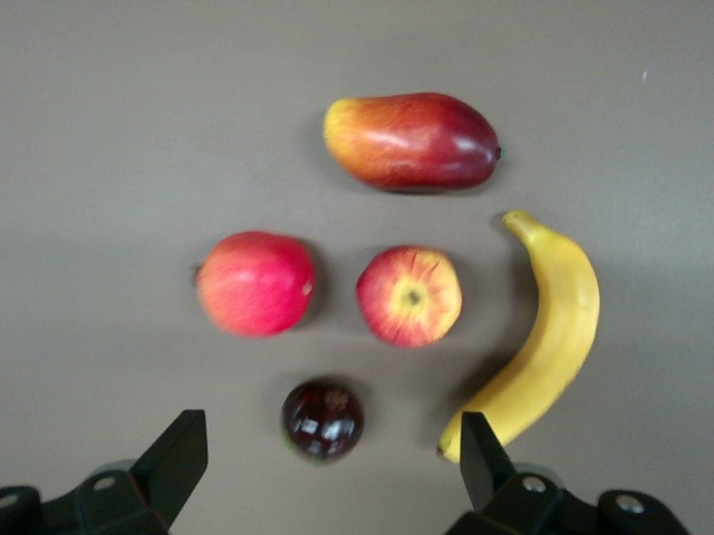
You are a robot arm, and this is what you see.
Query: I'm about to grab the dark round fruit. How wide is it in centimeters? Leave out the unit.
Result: 5.8
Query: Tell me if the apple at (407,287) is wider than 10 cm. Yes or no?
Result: no
